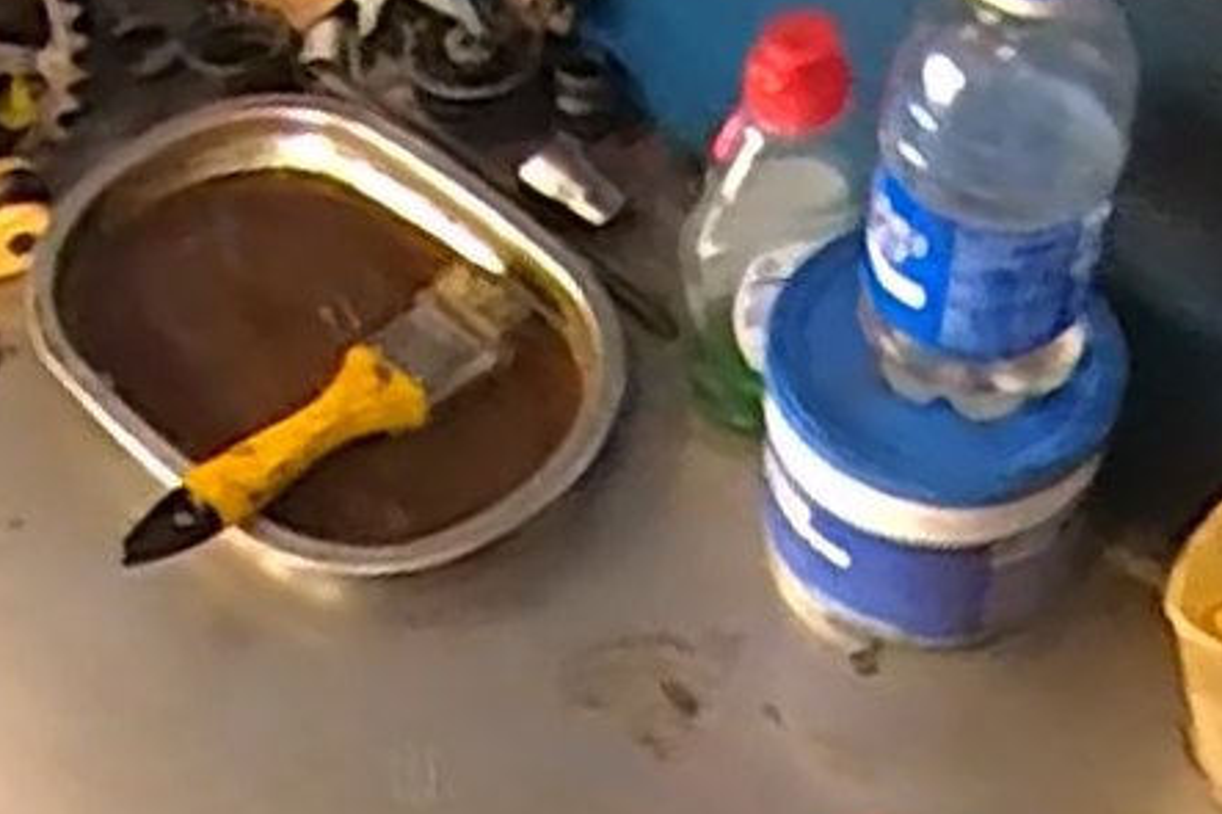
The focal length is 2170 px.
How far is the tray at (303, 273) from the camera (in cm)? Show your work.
Edge pixels: (92, 165), (551, 506)
True span ≈ 20.1 cm
Span in pixels = sqrt((551 - 92)^2 + (506 - 165)^2) = 572 px
Depth = focal length * true span / span in pixels = 2170 * 20.1 / 572 = 76.3 cm
